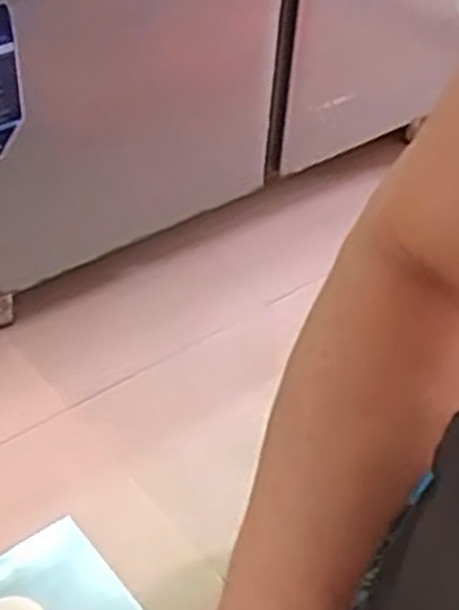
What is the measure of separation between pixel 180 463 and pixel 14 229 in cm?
52.1

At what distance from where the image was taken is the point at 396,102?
2033 millimetres

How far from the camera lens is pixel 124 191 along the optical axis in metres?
1.766

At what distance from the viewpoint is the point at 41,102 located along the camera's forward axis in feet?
4.859

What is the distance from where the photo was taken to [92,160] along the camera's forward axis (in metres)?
1.671

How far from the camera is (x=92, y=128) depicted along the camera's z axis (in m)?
1.619

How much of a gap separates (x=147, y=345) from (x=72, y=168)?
0.379m

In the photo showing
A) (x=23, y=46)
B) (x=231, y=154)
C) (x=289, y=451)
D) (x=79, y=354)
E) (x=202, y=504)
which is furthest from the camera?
(x=231, y=154)

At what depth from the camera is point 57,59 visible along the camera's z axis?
1.444 metres

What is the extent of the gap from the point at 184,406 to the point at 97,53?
66.8cm

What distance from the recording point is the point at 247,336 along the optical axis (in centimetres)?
182.1

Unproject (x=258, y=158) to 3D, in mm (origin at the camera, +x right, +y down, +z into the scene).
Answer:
(62, -320, 1981)

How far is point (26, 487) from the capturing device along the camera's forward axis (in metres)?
1.561

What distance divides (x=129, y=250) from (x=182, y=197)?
6.59 inches

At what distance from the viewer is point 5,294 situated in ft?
5.443

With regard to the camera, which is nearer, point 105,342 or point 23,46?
point 23,46

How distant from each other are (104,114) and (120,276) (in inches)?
14.16

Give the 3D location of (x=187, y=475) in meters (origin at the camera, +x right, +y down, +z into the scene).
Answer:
(-0.077, 0.308, 1.629)

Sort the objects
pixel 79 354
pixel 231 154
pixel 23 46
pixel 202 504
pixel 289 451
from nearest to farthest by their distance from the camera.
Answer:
pixel 289 451, pixel 23 46, pixel 202 504, pixel 79 354, pixel 231 154

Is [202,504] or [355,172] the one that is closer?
[202,504]

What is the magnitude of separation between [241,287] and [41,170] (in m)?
0.511

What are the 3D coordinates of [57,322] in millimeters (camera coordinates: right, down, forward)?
(-343, 35, 1778)

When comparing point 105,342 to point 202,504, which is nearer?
point 202,504
